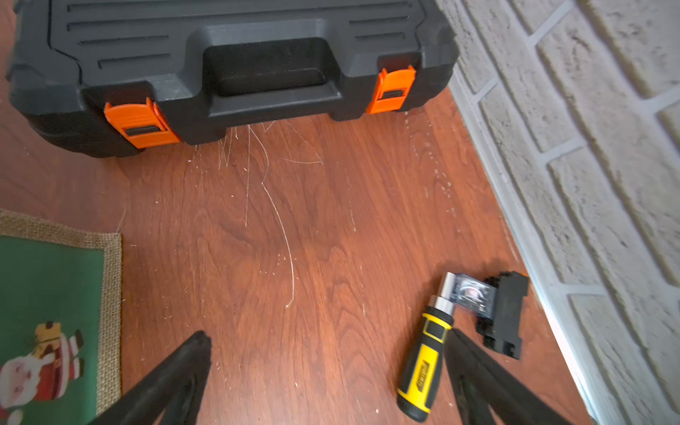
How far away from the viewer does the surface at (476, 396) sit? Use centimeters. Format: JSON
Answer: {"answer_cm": 8.2}
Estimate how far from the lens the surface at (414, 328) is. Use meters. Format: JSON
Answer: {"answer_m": 0.228}
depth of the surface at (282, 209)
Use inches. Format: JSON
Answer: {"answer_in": 9.4}
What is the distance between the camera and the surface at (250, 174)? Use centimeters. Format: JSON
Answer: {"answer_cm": 24.4}
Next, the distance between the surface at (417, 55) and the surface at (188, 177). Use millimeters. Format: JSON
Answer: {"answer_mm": 243}
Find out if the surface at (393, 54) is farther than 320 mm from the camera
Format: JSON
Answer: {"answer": false}
